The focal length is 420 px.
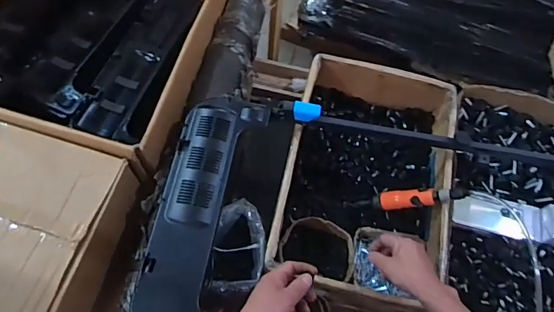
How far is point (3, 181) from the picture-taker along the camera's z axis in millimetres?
803

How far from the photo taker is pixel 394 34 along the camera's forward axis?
1823mm

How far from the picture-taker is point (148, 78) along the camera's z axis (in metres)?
1.009

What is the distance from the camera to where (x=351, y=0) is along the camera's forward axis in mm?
1706

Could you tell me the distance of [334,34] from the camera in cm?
190.3

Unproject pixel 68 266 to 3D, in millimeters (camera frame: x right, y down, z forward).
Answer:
(-355, 188, 712)

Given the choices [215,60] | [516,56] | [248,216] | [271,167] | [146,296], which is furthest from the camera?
[516,56]

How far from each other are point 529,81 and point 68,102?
1.621 m

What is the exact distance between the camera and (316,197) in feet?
3.281

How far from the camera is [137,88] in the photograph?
3.287 feet

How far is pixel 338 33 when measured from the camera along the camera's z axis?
1.877 metres

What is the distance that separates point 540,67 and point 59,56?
1.588 meters

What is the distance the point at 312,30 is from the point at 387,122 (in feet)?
3.239

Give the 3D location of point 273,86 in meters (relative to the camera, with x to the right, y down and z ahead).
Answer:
(-0.009, -0.207, 1.237)

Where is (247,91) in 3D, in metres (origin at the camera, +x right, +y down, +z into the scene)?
(-0.068, -0.152, 0.977)

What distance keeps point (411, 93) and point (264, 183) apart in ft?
1.521

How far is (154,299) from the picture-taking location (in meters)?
0.727

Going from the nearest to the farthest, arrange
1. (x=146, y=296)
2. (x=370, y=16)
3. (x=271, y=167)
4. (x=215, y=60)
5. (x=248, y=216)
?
1. (x=146, y=296)
2. (x=248, y=216)
3. (x=215, y=60)
4. (x=271, y=167)
5. (x=370, y=16)

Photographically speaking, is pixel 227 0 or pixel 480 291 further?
pixel 227 0

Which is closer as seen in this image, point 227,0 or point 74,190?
point 74,190

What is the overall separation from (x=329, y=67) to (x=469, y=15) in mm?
892

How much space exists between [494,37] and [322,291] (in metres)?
1.305

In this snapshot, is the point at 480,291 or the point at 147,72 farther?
the point at 147,72
